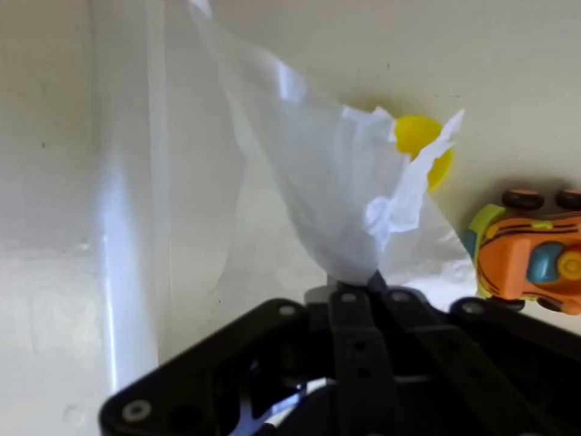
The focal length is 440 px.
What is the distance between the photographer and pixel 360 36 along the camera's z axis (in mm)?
341

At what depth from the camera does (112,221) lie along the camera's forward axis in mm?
160

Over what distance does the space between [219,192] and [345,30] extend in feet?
0.521

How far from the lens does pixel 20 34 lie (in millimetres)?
136

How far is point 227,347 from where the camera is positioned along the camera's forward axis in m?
0.104

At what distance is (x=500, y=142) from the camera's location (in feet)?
1.195

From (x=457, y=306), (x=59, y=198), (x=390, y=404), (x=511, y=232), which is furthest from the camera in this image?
(x=511, y=232)

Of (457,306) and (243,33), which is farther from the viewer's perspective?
(243,33)

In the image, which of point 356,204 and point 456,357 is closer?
point 456,357

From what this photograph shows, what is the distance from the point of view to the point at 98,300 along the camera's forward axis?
0.518 feet

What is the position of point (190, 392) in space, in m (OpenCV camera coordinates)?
(-0.021, 0.036, 0.090)

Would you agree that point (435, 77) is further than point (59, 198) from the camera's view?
Yes

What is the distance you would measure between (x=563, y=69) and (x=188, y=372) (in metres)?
0.378

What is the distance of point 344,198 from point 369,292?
0.031m

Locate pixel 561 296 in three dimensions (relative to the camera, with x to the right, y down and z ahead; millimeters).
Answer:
(202, 59, 341)

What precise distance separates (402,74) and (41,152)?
28.0cm

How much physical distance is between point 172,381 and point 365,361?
0.041 m

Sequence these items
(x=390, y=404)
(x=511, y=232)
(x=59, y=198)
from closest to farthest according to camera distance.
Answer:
(x=390, y=404) → (x=59, y=198) → (x=511, y=232)

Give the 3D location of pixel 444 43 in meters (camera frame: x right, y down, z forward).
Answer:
(0.117, -0.133, 0.345)

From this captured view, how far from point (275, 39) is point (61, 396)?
10.95 inches

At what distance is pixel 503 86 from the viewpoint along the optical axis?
0.354 m

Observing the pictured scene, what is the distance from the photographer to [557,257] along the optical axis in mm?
335

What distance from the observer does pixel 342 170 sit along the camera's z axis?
0.468ft
